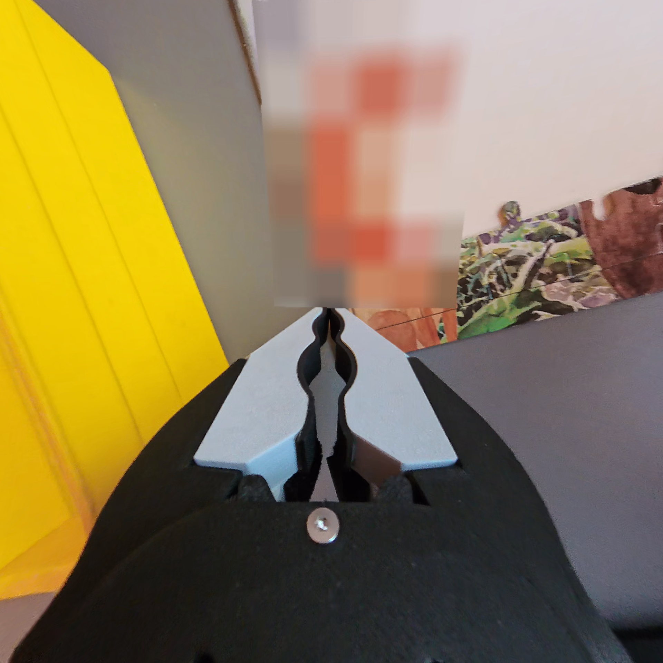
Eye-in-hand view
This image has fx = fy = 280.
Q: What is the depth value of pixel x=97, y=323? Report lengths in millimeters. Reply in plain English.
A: Pixel x=97, y=323 is at a depth of 100 millimeters.
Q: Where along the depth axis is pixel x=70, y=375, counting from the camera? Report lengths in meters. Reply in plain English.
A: The distance between the lens and pixel x=70, y=375 is 0.085 meters.
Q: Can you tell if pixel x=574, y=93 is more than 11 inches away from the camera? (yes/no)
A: no
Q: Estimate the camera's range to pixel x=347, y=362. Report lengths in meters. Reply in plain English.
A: The range from the camera to pixel x=347, y=362 is 0.100 meters.
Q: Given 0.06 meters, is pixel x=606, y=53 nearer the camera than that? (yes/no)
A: no
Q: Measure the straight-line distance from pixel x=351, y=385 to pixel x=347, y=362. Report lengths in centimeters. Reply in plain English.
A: Measured point to point, pixel x=351, y=385 and pixel x=347, y=362 are 1.5 centimeters apart.
